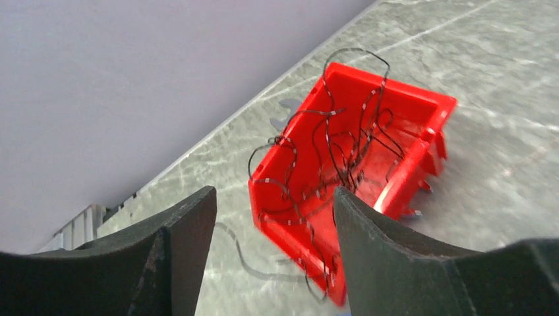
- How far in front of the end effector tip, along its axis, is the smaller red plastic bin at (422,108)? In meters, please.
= 0.088
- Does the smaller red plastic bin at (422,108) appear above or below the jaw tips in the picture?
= above
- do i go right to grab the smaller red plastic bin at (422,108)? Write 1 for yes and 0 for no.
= 1
